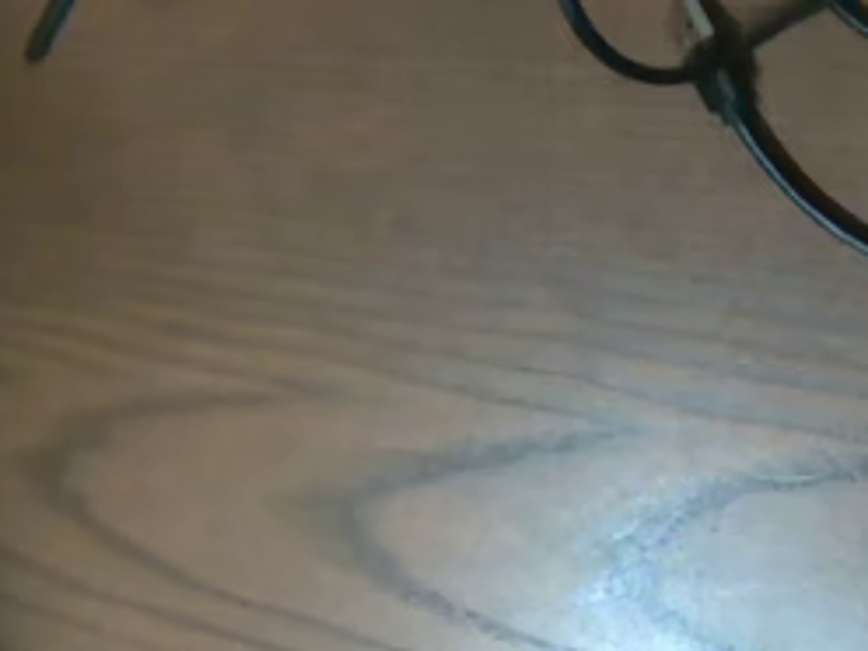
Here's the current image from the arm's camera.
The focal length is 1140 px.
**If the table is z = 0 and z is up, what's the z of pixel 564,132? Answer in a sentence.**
Measured up from the table, pixel 564,132 is at 0.0cm.

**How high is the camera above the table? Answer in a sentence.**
The camera is 32.1cm above the table.

